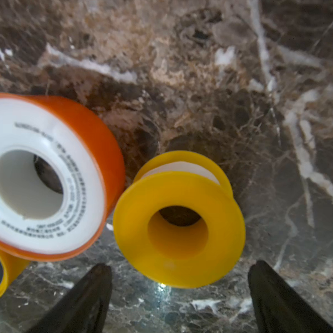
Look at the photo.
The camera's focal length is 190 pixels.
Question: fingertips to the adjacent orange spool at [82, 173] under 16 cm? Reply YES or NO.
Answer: YES

